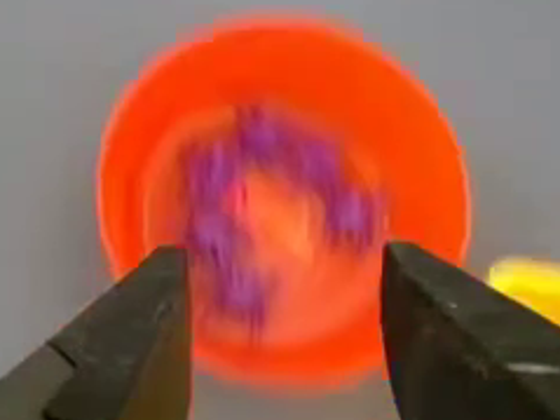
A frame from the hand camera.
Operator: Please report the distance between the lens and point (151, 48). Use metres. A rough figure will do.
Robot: About 0.29 m from the camera.
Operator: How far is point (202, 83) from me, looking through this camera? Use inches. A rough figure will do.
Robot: About 10 in.
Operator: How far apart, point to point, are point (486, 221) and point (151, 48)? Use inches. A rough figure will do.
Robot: Somewhere around 6 in.
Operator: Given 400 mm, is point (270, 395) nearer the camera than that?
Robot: yes
